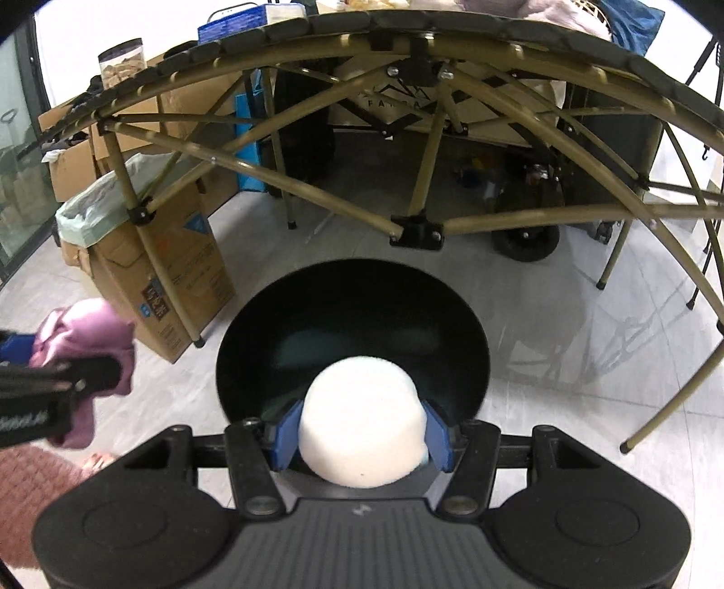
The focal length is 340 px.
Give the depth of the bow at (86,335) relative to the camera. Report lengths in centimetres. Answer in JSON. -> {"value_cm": 12.2}
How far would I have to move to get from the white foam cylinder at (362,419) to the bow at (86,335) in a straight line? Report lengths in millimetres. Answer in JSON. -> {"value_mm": 137}
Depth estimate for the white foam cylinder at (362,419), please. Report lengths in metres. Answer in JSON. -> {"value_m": 0.119}
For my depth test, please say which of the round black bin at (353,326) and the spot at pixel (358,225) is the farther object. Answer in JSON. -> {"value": "spot at pixel (358,225)"}
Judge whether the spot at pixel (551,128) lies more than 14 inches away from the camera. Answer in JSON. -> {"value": false}
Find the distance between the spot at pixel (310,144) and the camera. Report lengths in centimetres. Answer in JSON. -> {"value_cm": 71.4}
